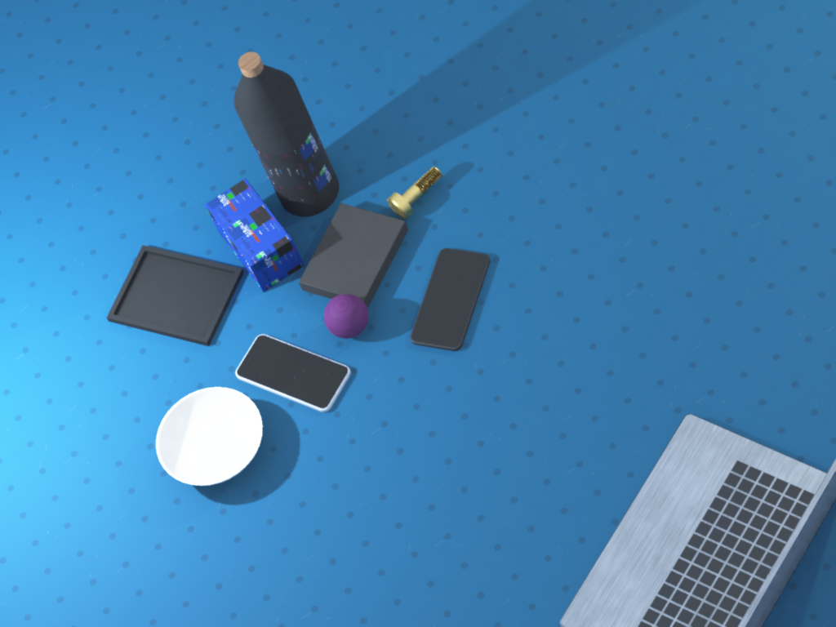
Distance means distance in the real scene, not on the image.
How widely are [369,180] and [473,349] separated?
1.078 ft

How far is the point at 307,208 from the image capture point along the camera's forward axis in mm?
3514

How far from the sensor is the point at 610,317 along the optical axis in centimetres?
333.9

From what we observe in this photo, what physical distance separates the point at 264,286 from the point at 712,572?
773mm

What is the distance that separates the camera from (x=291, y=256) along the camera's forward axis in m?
3.46

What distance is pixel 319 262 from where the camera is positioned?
345.8 centimetres

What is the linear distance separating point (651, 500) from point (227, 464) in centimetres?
57.8

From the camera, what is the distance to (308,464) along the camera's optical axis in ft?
10.91

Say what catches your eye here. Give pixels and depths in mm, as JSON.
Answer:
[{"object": "phone", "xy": [293, 372], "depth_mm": 3393}, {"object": "bolt", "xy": [413, 193], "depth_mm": 3478}]

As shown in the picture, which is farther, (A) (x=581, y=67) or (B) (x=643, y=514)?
(A) (x=581, y=67)

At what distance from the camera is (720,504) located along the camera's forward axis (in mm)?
3148

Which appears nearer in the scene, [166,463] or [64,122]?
[166,463]

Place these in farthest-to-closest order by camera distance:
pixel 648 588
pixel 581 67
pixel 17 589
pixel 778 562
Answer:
pixel 581 67, pixel 17 589, pixel 648 588, pixel 778 562

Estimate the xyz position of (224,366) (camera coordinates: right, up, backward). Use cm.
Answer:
(-26.6, -7.3, -343.3)

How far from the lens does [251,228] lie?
3.46 meters

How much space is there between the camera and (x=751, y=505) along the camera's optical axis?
3.14 metres

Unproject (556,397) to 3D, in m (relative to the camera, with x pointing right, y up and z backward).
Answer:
(0.182, -0.111, -3.293)

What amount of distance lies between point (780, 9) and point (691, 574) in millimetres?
883
